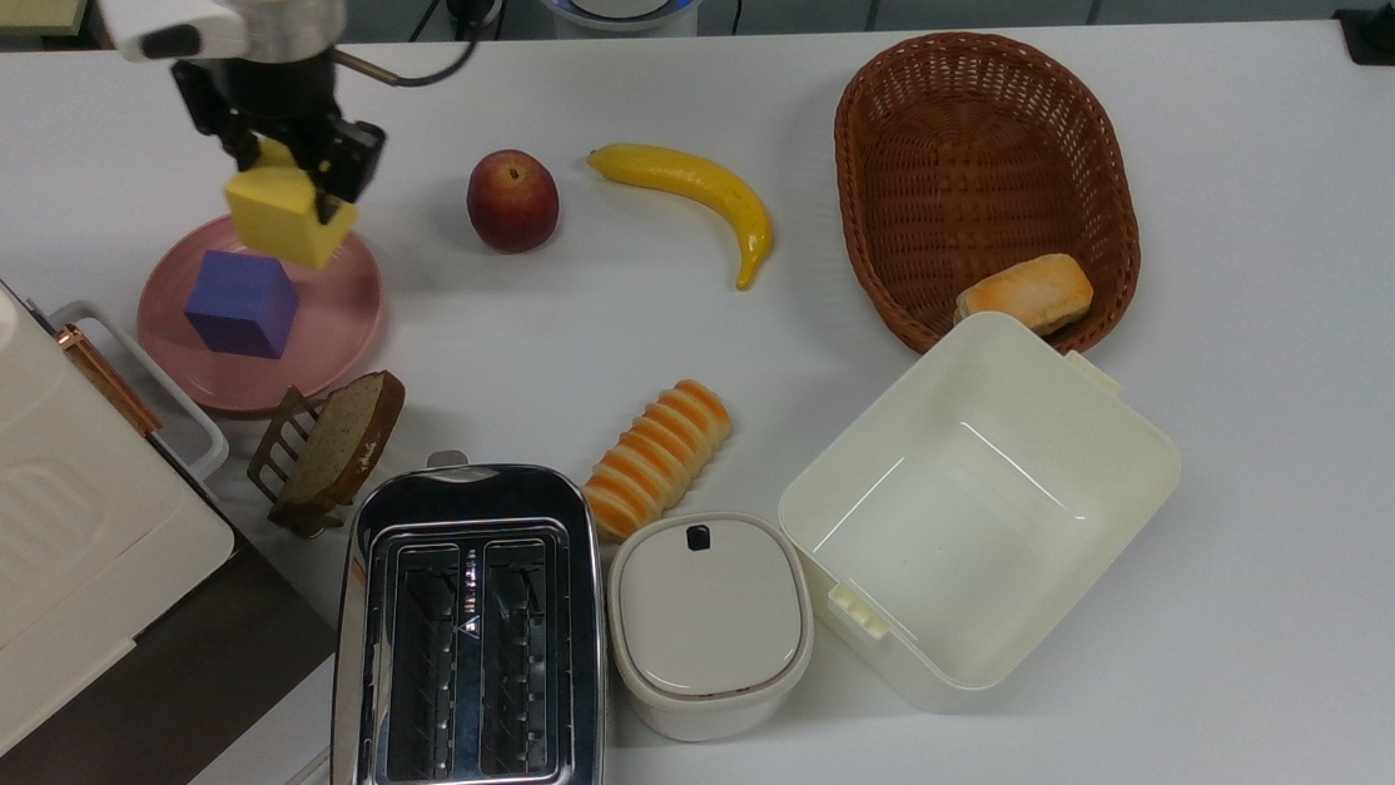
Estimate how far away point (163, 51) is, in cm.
61.3
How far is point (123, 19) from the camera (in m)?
0.596
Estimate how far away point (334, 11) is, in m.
0.641
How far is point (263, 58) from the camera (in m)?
0.634
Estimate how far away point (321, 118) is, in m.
0.710
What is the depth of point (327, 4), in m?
0.627
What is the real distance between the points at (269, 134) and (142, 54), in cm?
13.0
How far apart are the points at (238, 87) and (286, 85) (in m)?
0.029
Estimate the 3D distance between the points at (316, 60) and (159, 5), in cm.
9.0
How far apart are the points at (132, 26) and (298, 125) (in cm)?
13.3
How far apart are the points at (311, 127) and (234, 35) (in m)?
0.104
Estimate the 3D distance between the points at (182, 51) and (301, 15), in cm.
6.9
